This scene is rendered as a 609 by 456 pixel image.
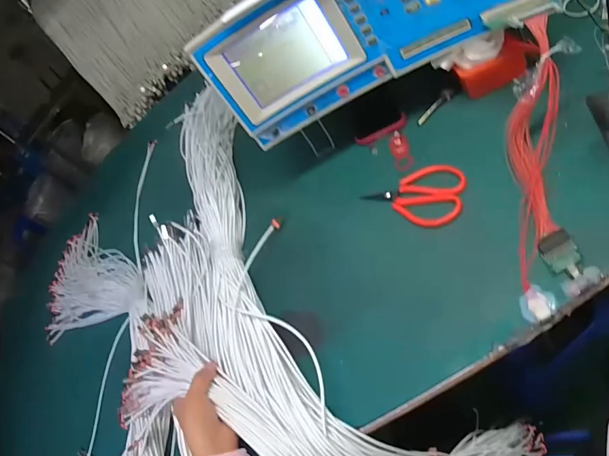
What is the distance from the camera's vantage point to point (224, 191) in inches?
25.04

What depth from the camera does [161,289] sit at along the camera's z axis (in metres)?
0.629

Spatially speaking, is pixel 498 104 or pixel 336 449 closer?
pixel 336 449

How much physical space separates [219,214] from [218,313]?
156mm

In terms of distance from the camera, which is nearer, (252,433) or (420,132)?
(252,433)

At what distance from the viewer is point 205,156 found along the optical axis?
693mm

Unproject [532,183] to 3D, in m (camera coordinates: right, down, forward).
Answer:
(0.234, -0.051, 0.388)

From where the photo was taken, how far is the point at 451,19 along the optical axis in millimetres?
419

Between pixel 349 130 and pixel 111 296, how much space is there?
0.516 m

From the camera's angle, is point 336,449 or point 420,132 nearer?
point 336,449

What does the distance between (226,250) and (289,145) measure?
0.196 metres

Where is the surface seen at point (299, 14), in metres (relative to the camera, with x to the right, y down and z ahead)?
(-0.019, -0.238, 0.428)

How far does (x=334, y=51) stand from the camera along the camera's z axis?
17.99 inches

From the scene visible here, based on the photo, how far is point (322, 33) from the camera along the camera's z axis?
0.441m

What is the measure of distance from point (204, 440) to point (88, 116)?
277.1 centimetres

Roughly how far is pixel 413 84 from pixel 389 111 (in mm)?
51

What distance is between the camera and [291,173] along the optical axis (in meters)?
0.628

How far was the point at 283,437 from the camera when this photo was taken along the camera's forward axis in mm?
379

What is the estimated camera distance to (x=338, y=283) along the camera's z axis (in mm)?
481

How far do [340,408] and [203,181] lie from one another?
0.417m

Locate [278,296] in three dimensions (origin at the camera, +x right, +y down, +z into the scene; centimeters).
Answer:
(-3.3, 8.3, 51.5)
